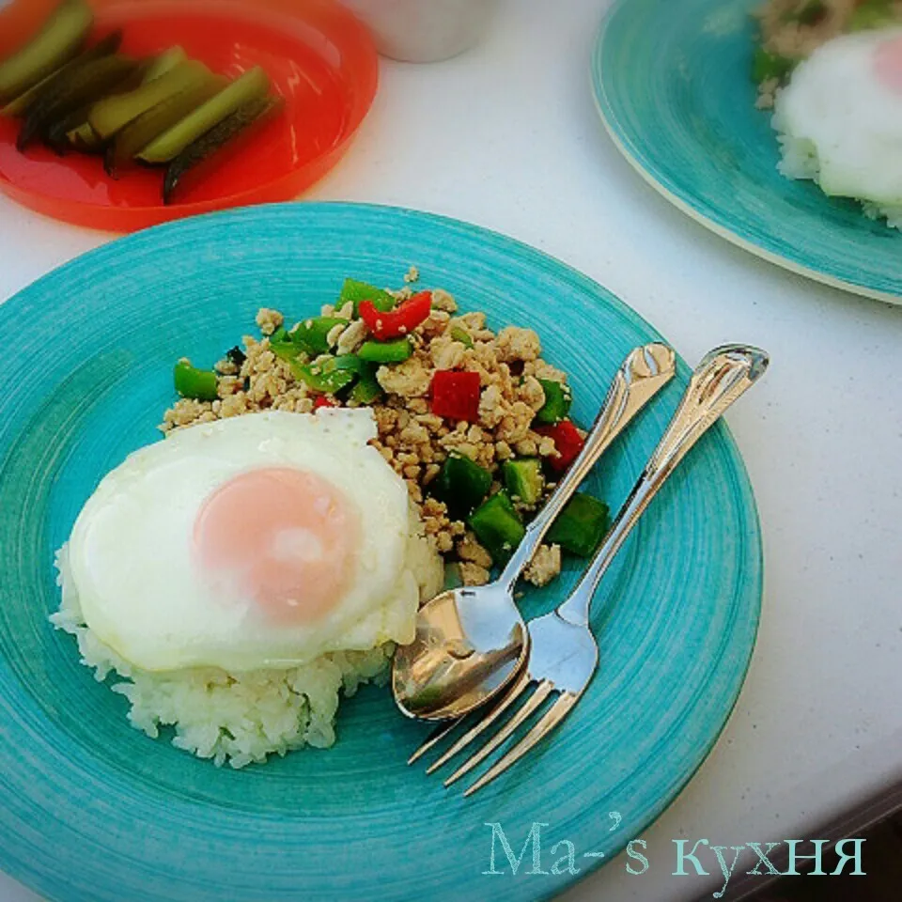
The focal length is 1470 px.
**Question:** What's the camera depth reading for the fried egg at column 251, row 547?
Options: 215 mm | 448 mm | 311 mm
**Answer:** 448 mm

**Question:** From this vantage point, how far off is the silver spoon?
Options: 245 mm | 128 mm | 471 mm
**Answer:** 471 mm

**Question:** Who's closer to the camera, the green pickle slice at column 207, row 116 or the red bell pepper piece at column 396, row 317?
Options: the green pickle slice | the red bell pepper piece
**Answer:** the red bell pepper piece

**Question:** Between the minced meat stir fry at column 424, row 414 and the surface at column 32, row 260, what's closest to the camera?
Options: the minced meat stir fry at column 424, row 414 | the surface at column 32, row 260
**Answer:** the minced meat stir fry at column 424, row 414

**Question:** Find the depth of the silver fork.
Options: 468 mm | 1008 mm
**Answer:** 468 mm

